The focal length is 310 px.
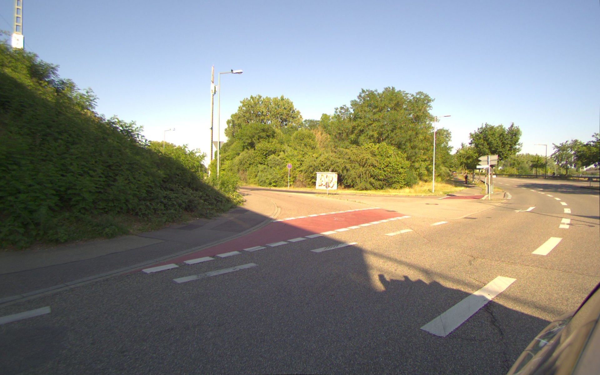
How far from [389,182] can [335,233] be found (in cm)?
3034

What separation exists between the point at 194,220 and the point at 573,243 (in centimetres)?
1047

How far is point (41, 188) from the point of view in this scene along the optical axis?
684cm

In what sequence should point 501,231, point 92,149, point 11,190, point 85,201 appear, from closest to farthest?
point 11,190 < point 85,201 < point 92,149 < point 501,231

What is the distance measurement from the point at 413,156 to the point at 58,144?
4172 centimetres

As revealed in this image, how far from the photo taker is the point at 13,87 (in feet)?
33.0

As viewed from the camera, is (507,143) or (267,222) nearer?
(267,222)

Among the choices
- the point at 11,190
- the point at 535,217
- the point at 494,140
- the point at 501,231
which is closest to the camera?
the point at 11,190

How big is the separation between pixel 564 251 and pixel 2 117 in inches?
586

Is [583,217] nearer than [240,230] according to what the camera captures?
No

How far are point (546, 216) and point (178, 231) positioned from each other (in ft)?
47.5

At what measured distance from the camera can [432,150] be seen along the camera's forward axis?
4338 cm

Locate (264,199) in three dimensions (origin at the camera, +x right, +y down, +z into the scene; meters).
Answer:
(-1.80, 0.88, 17.86)

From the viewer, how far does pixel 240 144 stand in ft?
172

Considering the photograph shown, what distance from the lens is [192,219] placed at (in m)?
10.3

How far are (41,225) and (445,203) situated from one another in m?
19.2

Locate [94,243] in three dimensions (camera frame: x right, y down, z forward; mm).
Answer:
(-4325, 1235, 6657)

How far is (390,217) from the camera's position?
40.3 feet

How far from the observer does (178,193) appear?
449 inches

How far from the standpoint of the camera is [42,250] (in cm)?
599

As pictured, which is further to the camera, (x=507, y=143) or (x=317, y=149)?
(x=317, y=149)

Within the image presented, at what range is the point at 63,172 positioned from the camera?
7604 mm

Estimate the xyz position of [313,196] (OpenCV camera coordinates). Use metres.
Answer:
(1.38, 0.90, 24.09)
